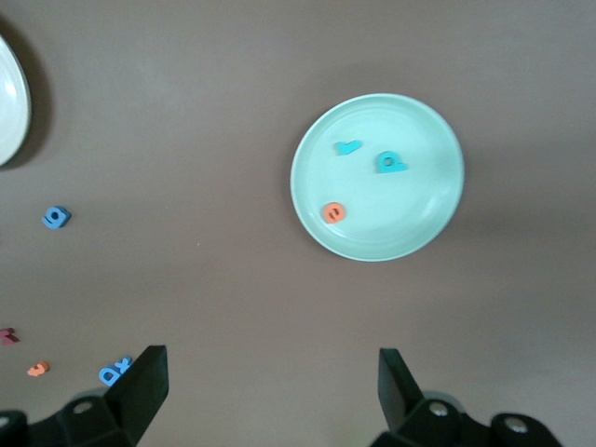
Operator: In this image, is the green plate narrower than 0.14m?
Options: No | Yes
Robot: No
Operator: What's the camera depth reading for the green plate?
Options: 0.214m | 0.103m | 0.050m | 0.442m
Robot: 0.442m
